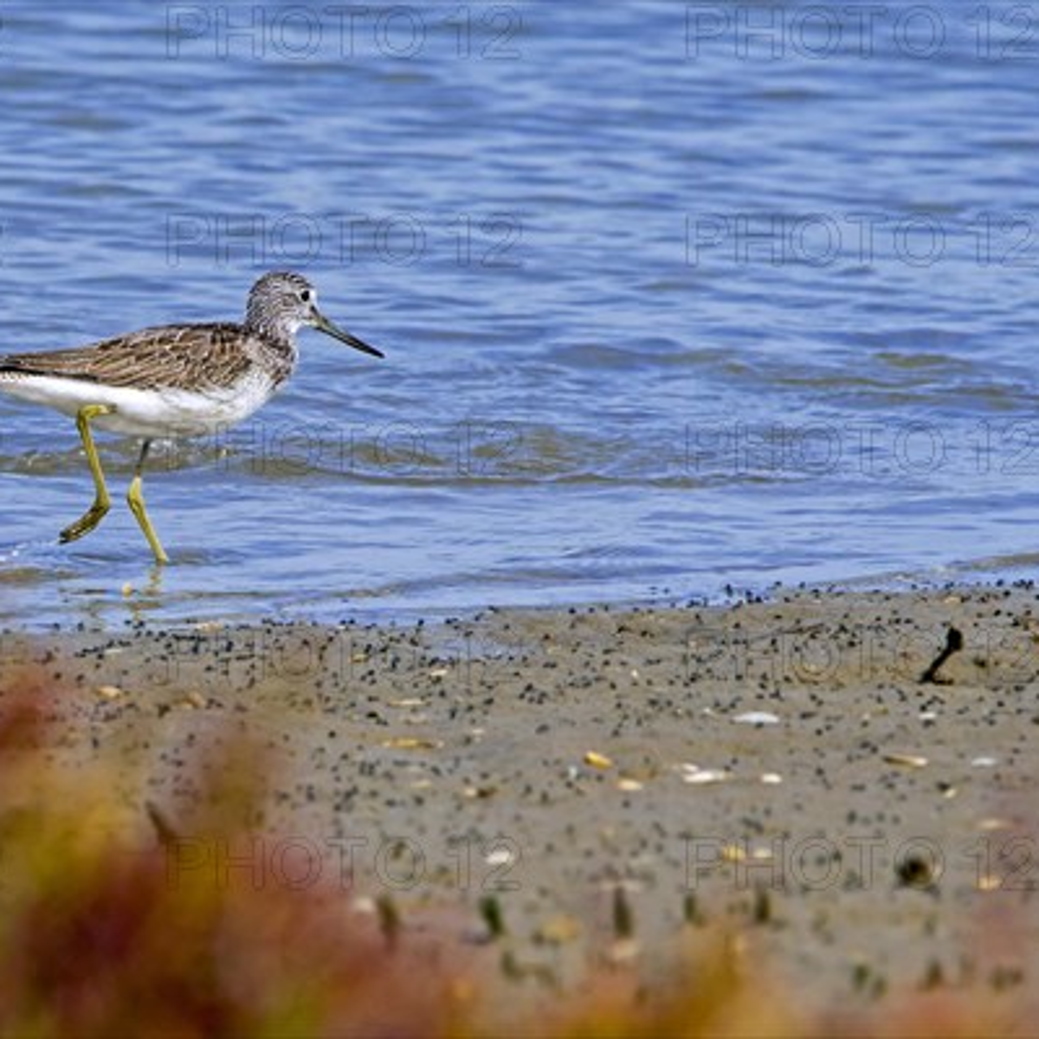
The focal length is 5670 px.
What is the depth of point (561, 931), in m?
11.10
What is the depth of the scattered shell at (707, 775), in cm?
1367.6
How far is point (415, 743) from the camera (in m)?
14.43
